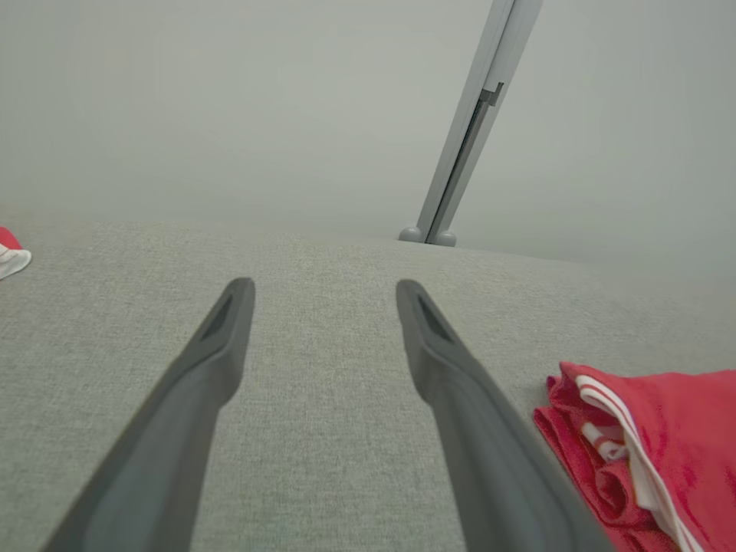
Q1. Estimate the camera's range to point <255, 192>. I need it in cm. Digits only.
A1. 61.6

Q2. How far is point <310, 364> from me, looking through this camera? I need it in cm. Digits only.
A2. 22.0

Q3. As seen in the photo, which lies farther from the camera: point <256, 50> or point <671, 510>?
A3. point <256, 50>

Q4. From the camera's point of view, is point <83, 426> more than 8 cm away? Reply YES or NO.
A4. YES.

Q5. Between point <120, 256> and point <249, 424>, what's closest to the camera?
A5. point <249, 424>

Q6. Distance from point <256, 50> to point <83, 426>? I need it in cm. Digits only.
A6. 51.1

Q7. Checking: how far is point <249, 424> from point <671, 510>? I need it in cm. Digits only.
A7. 18.9

